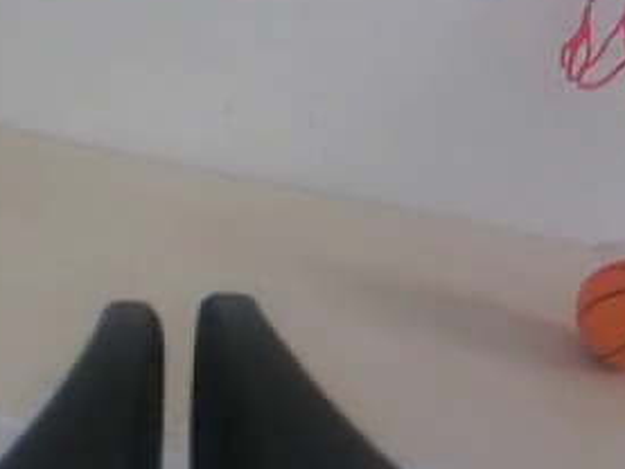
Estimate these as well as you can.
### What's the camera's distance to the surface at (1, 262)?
~54.9 centimeters.

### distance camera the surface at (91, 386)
~9.3 centimeters.

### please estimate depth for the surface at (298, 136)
~70.8 centimeters.

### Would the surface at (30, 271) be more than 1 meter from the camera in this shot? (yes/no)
No.

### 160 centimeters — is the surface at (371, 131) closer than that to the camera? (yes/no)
Yes.

